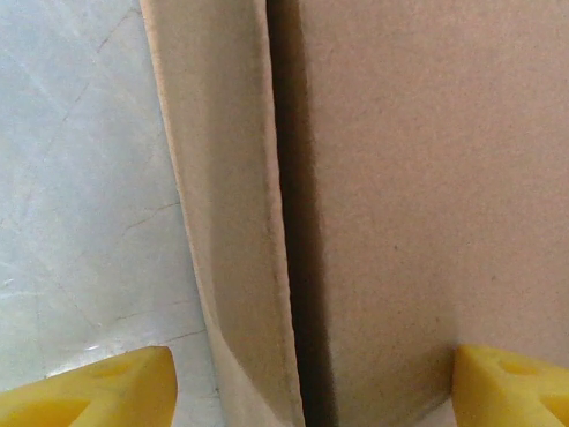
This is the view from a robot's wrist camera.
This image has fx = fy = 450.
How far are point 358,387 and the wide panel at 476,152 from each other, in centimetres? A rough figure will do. Approximately 5 centimetres.
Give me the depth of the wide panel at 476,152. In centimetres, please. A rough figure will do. Approximately 9 centimetres.
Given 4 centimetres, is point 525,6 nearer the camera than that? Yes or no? No.
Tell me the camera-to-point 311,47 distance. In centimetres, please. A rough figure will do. Approximately 6 centimetres.
